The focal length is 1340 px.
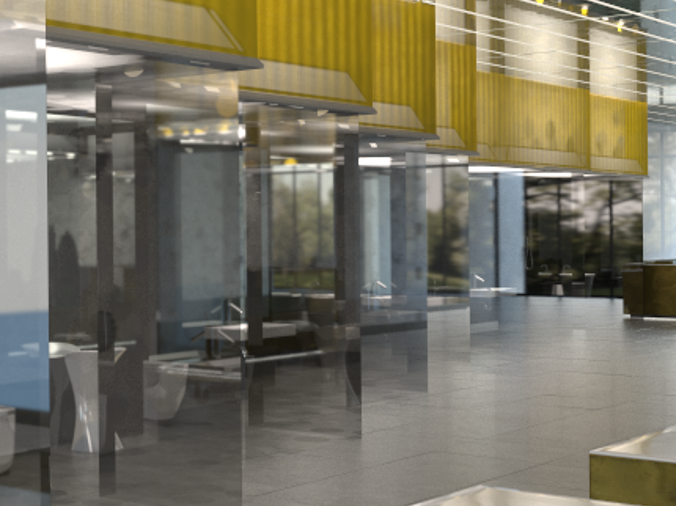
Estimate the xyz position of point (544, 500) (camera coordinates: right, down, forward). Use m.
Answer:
(0.94, 1.20, 7.06)

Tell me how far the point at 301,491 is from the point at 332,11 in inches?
225

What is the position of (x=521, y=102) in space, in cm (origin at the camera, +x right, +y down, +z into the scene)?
(387, -338, 3247)

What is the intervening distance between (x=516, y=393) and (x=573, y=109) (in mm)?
14594

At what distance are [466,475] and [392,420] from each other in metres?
4.02

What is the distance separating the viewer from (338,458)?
15.2 m

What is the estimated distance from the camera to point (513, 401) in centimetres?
2084

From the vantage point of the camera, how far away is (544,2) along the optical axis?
71.8 ft

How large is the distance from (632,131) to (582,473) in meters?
25.7

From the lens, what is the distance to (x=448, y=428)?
17823 mm

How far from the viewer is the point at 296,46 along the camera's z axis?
15.2m

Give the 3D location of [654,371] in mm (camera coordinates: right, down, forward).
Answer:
(5177, 2039, 25717)

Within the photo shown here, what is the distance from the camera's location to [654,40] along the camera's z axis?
26.9 metres

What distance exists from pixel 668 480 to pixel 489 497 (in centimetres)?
178

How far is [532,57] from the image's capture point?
28776 mm

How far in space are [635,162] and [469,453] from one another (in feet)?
81.9

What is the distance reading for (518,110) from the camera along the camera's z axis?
106ft

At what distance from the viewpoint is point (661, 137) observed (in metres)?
48.6
